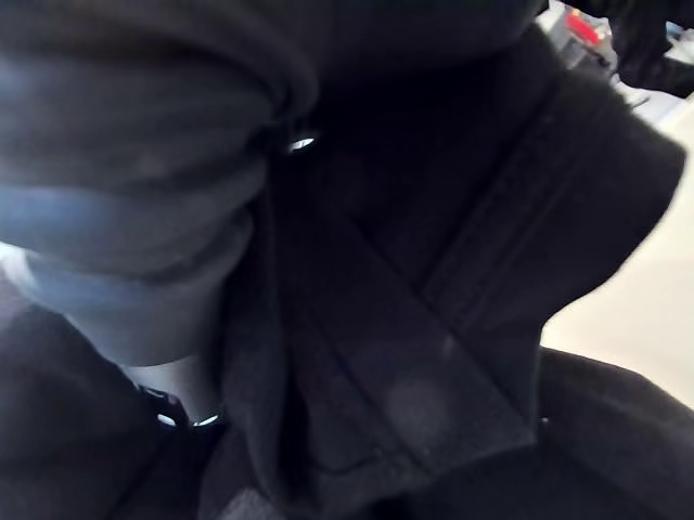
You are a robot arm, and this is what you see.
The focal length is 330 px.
Is the point at (x=80, y=307) farther from the camera than the point at (x=438, y=483), or is it the other way around?
(A) the point at (x=80, y=307) (B) the point at (x=438, y=483)
Answer: (B) the point at (x=438, y=483)
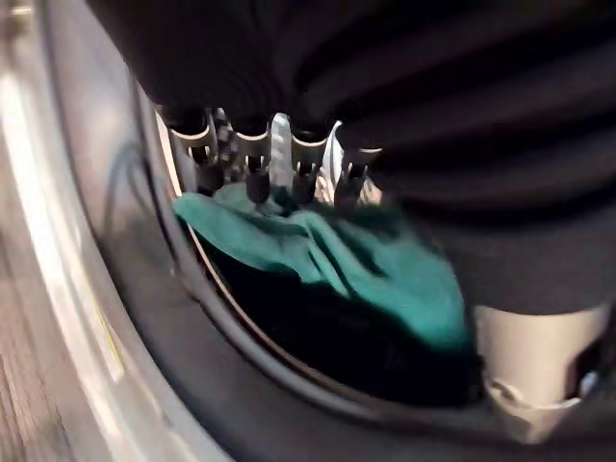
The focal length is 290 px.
Is the point at (x=96, y=113) farther from the camera than the point at (x=183, y=436), or is it the other way around?
(A) the point at (x=183, y=436) (B) the point at (x=96, y=113)
Answer: (B) the point at (x=96, y=113)
